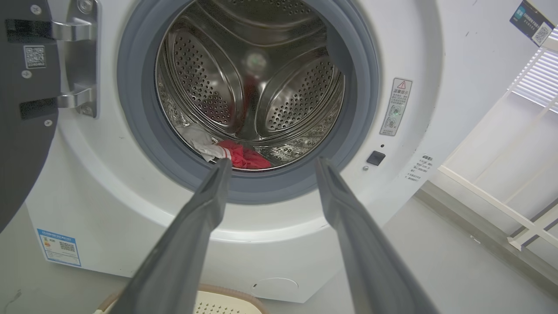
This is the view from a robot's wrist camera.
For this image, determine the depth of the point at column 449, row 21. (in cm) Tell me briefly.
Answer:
The camera sees the point at column 449, row 21 at a depth of 22.8 centimetres.
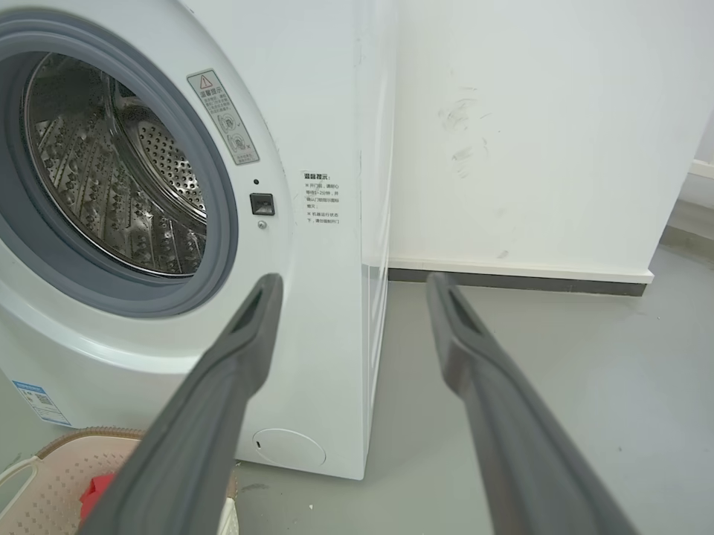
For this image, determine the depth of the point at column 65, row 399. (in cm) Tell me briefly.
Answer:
The camera sees the point at column 65, row 399 at a depth of 59.5 centimetres.
